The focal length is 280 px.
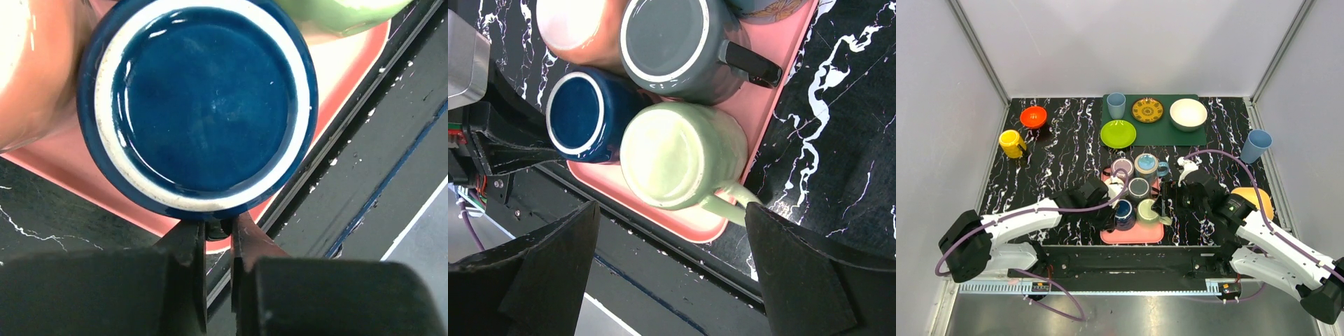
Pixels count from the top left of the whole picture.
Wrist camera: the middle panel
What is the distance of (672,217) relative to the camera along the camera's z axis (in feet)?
0.995

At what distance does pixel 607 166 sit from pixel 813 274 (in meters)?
0.290

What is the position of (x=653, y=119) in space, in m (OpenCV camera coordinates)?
(-0.015, -0.037, 0.199)

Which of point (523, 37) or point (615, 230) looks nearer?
point (615, 230)

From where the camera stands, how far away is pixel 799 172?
0.800 feet

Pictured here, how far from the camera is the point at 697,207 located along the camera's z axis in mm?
289

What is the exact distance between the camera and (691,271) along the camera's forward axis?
30.2 centimetres

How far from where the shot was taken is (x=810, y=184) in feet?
0.792

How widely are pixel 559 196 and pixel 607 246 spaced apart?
10.1 cm

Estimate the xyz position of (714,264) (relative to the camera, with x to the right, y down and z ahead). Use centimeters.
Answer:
(4.2, 10.0, 29.3)

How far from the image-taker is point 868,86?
0.215m

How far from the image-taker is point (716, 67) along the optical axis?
190 millimetres

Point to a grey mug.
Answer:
[672,49]

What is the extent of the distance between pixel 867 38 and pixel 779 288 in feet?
0.707

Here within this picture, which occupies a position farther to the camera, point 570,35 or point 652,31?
point 570,35

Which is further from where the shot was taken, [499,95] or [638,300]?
[638,300]

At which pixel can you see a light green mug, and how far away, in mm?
(682, 154), 191 mm

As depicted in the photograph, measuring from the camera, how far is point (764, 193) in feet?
0.852

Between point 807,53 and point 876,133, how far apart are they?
8.6cm
